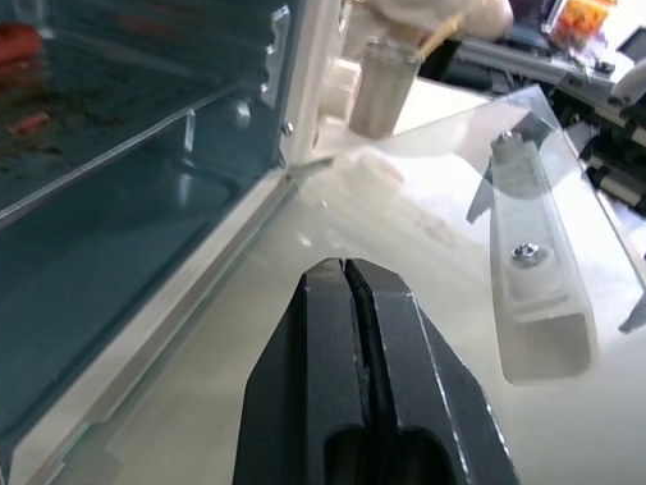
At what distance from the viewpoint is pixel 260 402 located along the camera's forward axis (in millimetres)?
65

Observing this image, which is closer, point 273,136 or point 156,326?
point 156,326

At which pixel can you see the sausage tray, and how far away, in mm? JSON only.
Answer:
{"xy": [39, 126], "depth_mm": 291}

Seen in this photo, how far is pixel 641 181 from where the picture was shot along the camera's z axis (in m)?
0.22

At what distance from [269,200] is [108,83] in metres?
0.15

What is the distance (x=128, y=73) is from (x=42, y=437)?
289 millimetres

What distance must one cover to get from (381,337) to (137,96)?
1.132 ft

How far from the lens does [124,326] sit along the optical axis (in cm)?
22.7

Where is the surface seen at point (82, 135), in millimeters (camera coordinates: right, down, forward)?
(-143, -64, 295)

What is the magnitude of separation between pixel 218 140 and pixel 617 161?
26.5cm

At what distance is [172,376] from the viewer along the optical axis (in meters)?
0.24

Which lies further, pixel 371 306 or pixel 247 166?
pixel 247 166

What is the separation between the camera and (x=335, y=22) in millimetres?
331

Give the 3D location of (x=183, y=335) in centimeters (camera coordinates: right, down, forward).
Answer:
(-7.1, 4.8, 25.6)

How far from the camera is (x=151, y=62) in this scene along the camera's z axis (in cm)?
37.6

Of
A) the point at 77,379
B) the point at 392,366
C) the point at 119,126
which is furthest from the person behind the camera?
the point at 119,126

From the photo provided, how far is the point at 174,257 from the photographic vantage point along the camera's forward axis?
0.994ft

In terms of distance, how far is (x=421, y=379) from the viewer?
0.210ft
